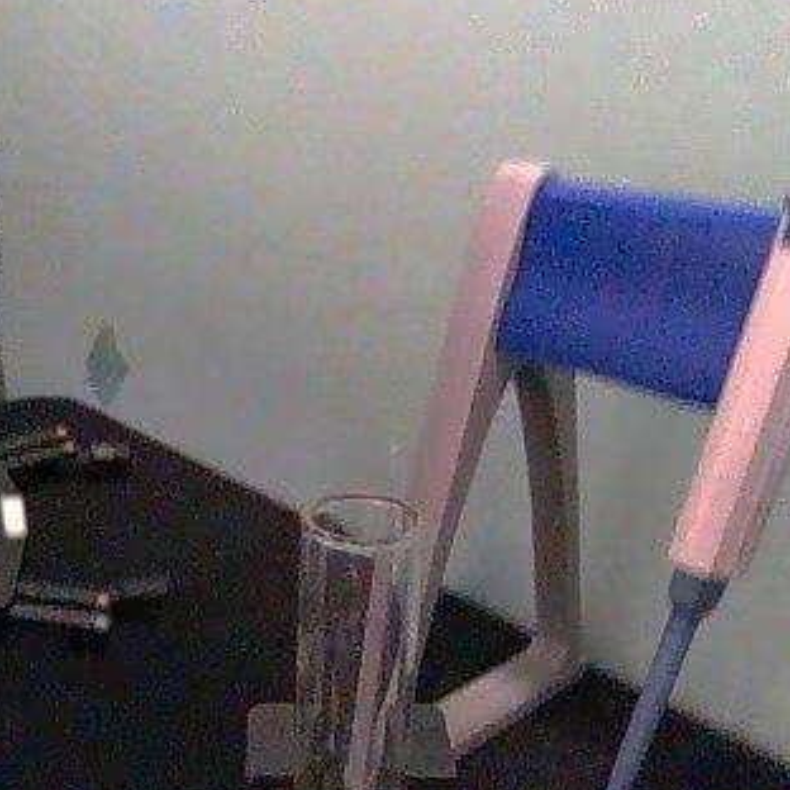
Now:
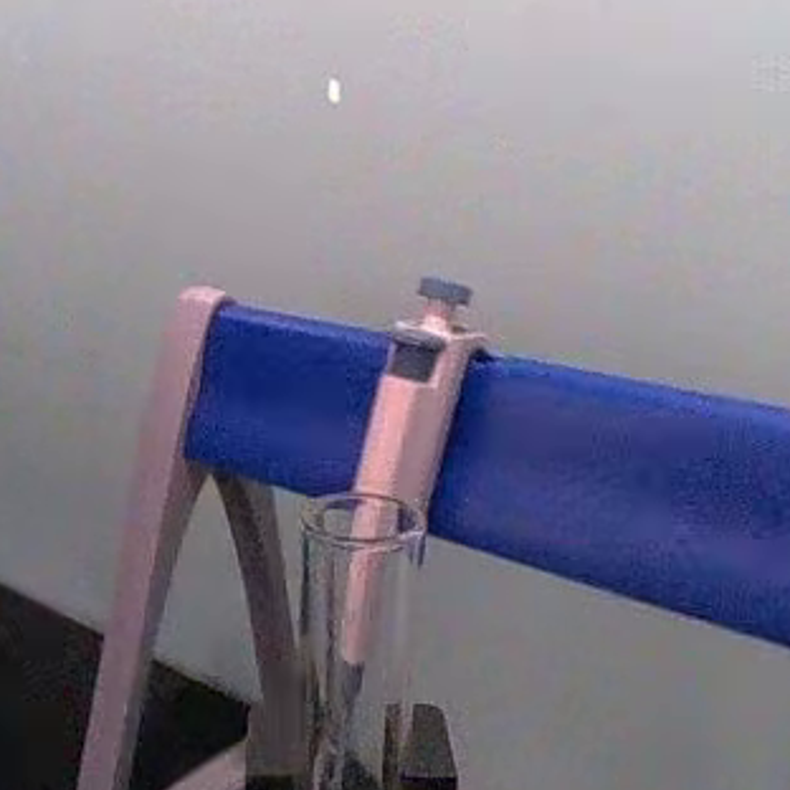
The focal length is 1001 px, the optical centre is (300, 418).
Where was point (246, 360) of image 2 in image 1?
[572, 241]
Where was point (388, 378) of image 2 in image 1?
[779, 254]
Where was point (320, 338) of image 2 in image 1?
[668, 215]
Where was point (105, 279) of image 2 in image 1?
[375, 171]
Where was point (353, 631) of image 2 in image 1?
moved
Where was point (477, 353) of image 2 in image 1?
out of view
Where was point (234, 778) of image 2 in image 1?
[513, 689]
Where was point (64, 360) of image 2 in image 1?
[326, 257]
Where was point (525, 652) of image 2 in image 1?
out of view
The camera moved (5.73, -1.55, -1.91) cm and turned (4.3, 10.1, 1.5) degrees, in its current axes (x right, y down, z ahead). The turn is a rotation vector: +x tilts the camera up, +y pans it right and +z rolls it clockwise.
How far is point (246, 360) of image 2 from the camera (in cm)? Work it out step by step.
Same point in image 1: (572, 241)
Lens distortion: small
Corrected for the turn = (572, 241) rotated by (-4.3, -10.1, -1.5) degrees = (384, 317)
Parallax in x = 384 - 246 = 138 px
Pixels from centre = 384 - 300 = 84 px
Depth = (focal length * move right - pixels from centre * move ahead) / parallax = (1001 * 5.73 - 84 * (-1.91)) / 138 = (5735.73 - (-160.44)) / 138 = 5896.17 / 138 = 42.7 cm
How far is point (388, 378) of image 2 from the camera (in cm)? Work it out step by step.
Same point in image 1: (779, 254)
Lens distortion: small
Corrected for the turn = (779, 254) rotated by (-4.3, -10.1, -1.5) degrees = (571, 329)
Parallax in x = 571 - 388 = 183 px
Pixels from centre = 571 - 300 = 271 px
Depth = (focal length * move right - pixels from centre * move ahead) / parallax = (1001 * 5.73 - 271 * (-1.91)) / 183 = (5735.73 - (-517.61)) / 183 = 6253.34 / 183 = 34.2 cm
